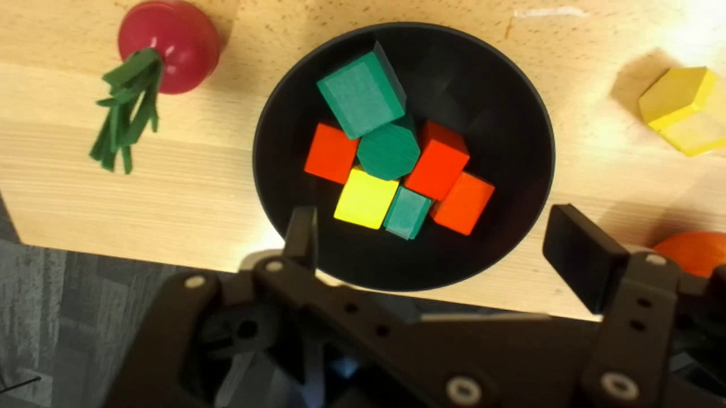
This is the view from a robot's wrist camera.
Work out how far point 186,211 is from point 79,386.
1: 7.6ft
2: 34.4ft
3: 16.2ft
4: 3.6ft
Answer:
1
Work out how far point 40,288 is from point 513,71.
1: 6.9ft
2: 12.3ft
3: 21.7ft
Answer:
1
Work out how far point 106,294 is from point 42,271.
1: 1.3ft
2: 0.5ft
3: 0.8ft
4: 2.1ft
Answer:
3
